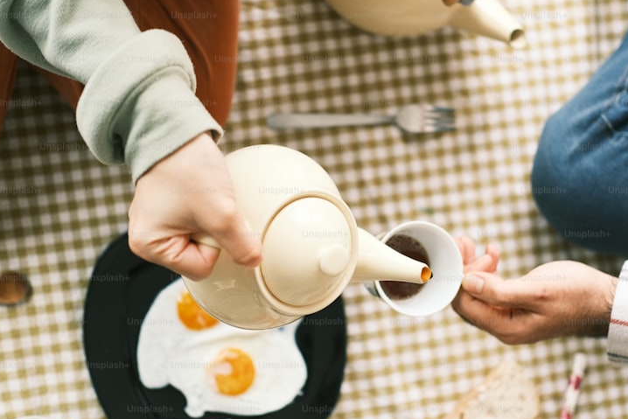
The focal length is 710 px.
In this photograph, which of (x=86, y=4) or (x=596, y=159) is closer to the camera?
(x=86, y=4)

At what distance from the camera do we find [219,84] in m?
0.89

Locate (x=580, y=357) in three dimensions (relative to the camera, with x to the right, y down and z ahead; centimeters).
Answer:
(38, 21, 100)

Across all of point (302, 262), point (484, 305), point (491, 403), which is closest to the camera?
point (302, 262)

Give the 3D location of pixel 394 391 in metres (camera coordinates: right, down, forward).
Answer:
(0.11, 0.25, 0.99)

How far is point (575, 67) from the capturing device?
1.04 metres

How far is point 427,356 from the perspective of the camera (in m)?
1.00

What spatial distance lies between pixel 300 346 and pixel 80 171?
0.38 meters

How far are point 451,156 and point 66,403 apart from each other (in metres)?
0.63

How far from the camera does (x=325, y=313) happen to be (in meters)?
0.94

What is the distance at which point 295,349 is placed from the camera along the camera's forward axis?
948mm

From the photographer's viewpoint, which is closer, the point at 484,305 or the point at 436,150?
the point at 484,305

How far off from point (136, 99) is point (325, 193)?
0.16 m

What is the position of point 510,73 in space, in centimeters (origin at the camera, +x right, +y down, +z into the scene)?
(29, -20, 104)

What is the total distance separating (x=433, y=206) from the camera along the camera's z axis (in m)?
1.02

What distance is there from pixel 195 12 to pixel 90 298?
1.26 ft

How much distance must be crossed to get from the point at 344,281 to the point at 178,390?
1.51ft

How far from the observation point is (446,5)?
30.9 inches

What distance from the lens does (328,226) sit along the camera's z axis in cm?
53

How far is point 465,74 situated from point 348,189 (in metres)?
0.24

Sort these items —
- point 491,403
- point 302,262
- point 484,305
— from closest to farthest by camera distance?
point 302,262
point 484,305
point 491,403

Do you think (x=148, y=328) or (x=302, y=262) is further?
(x=148, y=328)

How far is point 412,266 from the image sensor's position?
0.62m
